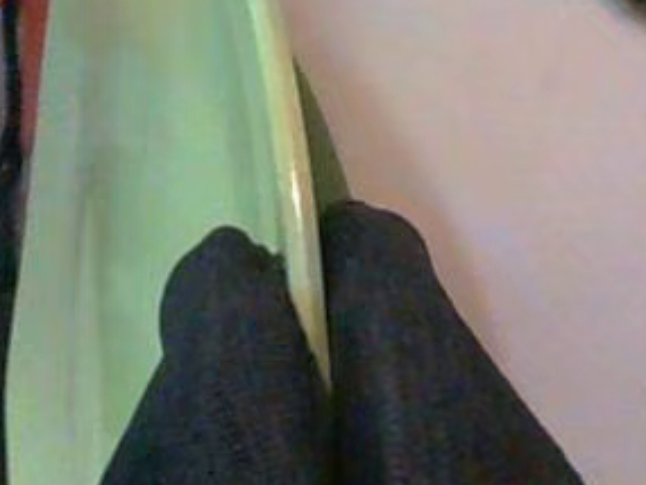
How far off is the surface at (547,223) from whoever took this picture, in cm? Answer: 9.2 cm
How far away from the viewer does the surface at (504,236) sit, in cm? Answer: 9.6 cm
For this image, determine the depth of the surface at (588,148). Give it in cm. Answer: 9.1 cm
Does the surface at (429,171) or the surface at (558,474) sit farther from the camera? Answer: the surface at (429,171)
